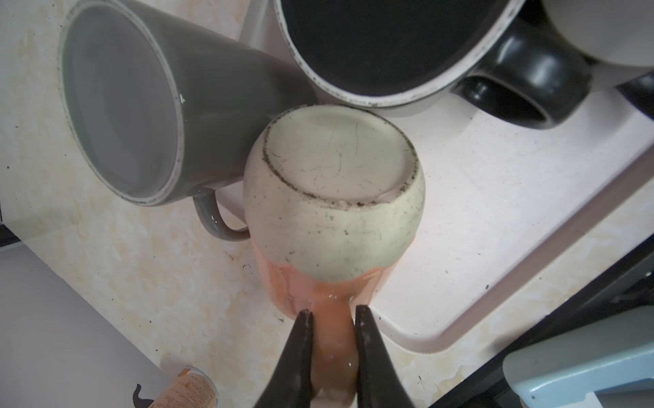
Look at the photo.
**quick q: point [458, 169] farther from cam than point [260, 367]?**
No

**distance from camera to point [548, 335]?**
0.172 m

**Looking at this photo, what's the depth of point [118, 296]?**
0.362 m

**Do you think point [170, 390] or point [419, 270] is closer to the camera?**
Point [419, 270]

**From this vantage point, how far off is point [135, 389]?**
0.398 m

